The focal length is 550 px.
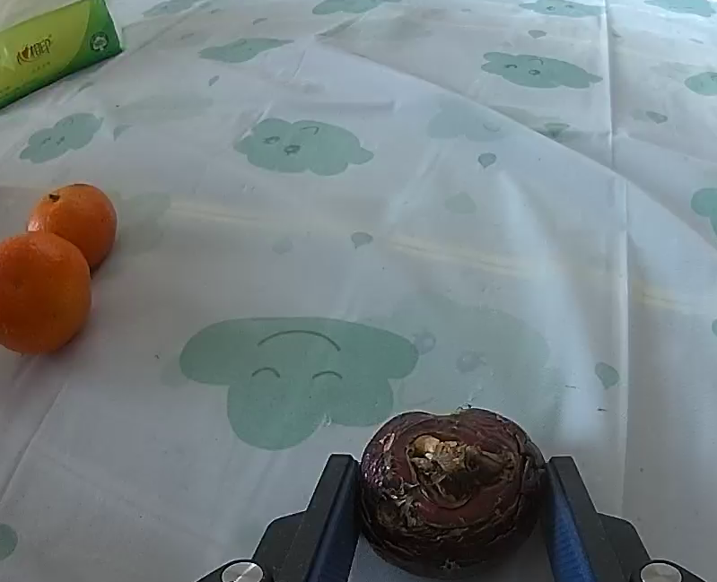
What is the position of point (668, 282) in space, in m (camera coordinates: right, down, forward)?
(0.098, -0.004, 0.157)

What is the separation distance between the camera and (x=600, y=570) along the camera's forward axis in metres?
0.073

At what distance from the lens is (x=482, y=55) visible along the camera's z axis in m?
0.291

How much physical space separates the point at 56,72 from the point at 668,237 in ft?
1.406

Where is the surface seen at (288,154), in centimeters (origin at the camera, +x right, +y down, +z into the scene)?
(-3.1, -5.8, 23.2)

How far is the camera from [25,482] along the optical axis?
0.449 ft

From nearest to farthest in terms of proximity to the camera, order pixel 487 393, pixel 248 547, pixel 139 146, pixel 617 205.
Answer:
pixel 248 547 → pixel 487 393 → pixel 617 205 → pixel 139 146

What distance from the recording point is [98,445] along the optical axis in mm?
143

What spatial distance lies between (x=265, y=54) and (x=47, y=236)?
210 mm

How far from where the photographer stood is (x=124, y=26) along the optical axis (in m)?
0.436

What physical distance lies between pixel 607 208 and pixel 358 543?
0.472 feet

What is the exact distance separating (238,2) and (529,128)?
0.324 m

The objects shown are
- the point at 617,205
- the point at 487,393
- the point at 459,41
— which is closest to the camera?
the point at 487,393

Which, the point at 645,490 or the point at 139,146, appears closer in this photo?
the point at 645,490

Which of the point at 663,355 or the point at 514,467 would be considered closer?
the point at 514,467

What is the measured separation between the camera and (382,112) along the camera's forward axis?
0.249 m

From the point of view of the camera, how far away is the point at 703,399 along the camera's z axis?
127 mm

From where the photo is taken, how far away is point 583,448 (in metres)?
0.124

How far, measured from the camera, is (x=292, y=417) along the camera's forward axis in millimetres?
143

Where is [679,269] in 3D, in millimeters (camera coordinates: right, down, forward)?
(105, -8, 160)

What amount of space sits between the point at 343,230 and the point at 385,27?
20.9cm

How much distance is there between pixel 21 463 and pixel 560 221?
0.195m

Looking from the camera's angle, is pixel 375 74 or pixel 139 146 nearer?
pixel 139 146
